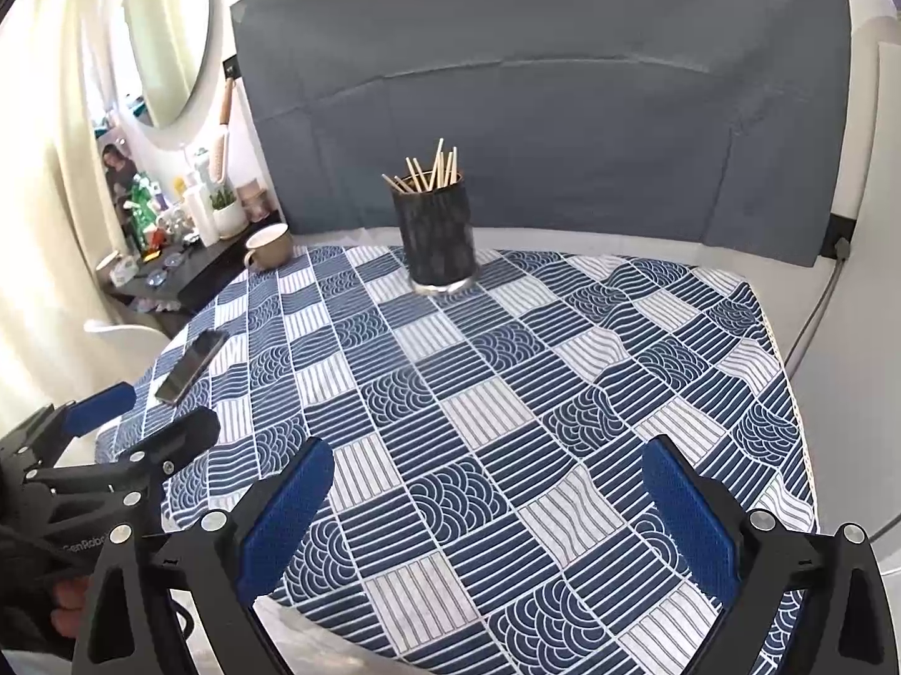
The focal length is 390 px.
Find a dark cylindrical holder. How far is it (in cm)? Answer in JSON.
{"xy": [433, 220], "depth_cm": 49.8}
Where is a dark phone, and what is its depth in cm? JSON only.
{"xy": [208, 344], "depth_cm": 53.2}
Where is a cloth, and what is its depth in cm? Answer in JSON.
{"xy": [489, 541], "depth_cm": 28.9}
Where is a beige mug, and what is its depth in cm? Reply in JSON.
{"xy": [270, 248], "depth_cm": 67.9}
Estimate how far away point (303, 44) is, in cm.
52.4
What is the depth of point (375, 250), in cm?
71.0
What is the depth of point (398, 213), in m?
0.512
